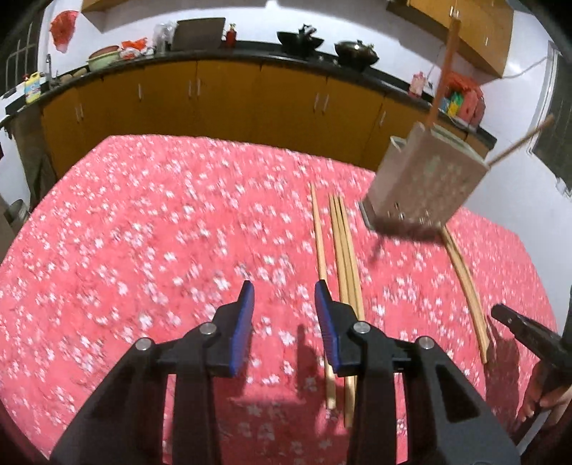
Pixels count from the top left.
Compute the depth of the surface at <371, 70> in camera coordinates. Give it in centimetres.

Somewhere near 132.1 centimetres.

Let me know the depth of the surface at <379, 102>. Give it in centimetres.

Close to 107.5 centimetres.

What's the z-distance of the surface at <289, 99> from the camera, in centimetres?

The surface at <289, 99> sits about 110.2 centimetres away.

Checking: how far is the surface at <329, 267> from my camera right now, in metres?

The depth is 0.208 metres.

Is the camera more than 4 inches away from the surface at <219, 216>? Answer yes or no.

yes

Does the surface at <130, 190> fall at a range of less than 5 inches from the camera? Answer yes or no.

no

